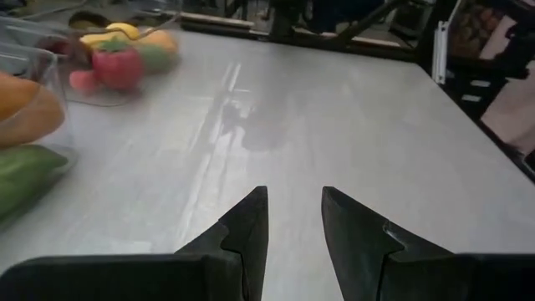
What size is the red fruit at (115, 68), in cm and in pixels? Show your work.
Actual size ~ 6.8 cm
Edges: (104, 84), (131, 47)
Apparent size = sqrt((131 - 104)**2 + (84 - 47)**2) = 46 px
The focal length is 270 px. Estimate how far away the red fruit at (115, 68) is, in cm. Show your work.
Depth = focal length * actual size / apparent size = 270 * 6.8 / 46 = 39.9 cm
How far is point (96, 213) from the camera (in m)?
0.25
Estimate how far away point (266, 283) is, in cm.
22.4
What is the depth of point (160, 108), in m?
0.40
